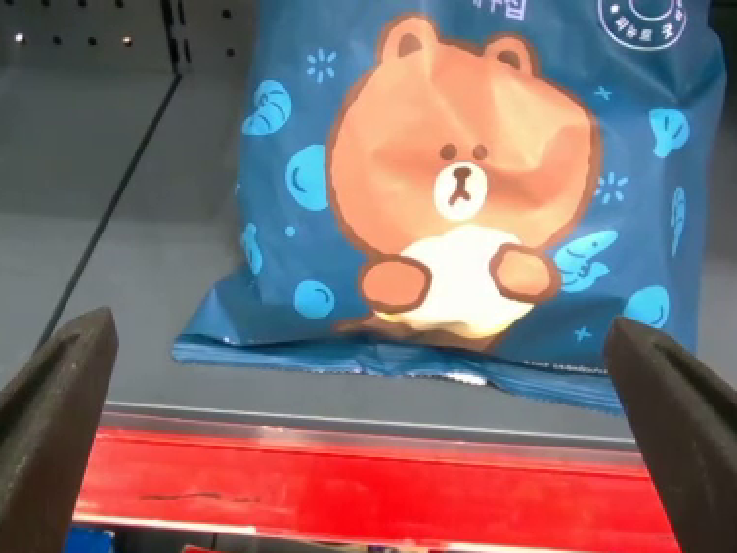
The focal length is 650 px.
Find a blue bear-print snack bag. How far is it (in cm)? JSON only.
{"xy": [472, 192], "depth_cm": 17.6}
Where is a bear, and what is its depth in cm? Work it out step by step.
Position in the image: (464, 145)
Edge pixels: (423, 342), (490, 39)
Span in pixels = sqrt((490 - 423)**2 + (342 - 39)**2) = 310 px
True span ~ 8.7 cm
Depth = focal length * true span / span in pixels = 650 * 8.7 / 310 = 18.2 cm
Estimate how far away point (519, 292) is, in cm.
18.6
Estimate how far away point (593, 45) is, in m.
0.174
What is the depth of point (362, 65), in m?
0.168
